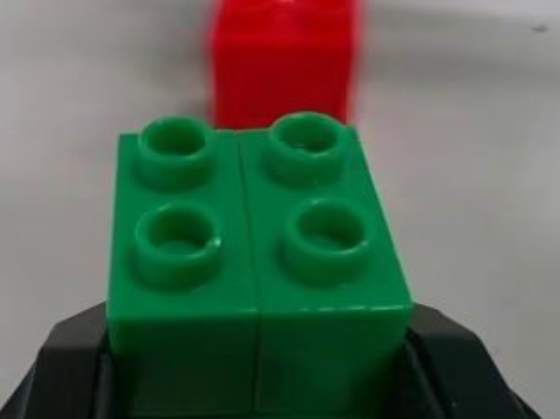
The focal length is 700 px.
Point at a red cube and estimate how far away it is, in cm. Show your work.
Pixel: (283, 25)
Edge pixels: (207, 39), (361, 39)
Size in the image = 361 − 207 = 154 px
Physical size ≈ 3.0 cm
Distance from the camera = focal length × physical size ÷ size in the image = 700 × 3.0 ÷ 154 = 13.6 cm
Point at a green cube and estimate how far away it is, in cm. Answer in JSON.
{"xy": [264, 266], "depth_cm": 7.9}
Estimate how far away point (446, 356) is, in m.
0.07
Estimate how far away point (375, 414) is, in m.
0.08
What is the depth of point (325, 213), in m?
0.08
